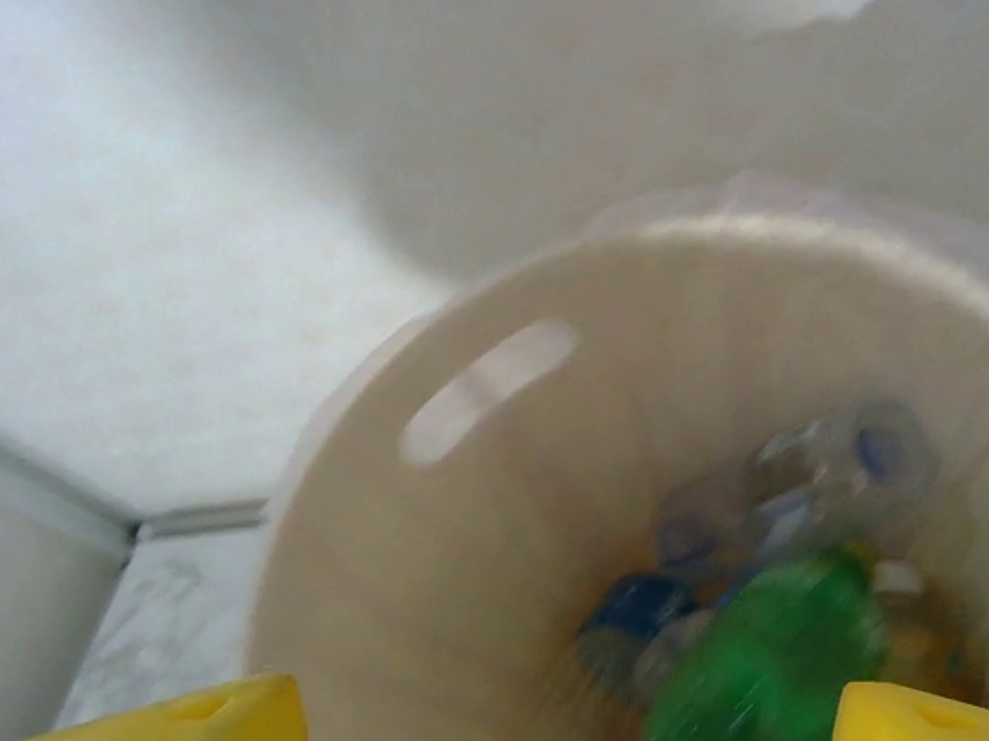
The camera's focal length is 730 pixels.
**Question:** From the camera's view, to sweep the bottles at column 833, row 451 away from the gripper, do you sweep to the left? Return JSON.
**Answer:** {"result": "no"}

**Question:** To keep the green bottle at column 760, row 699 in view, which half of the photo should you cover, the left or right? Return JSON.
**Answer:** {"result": "left"}

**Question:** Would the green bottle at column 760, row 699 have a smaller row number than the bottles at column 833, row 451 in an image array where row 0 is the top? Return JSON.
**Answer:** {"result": "no"}

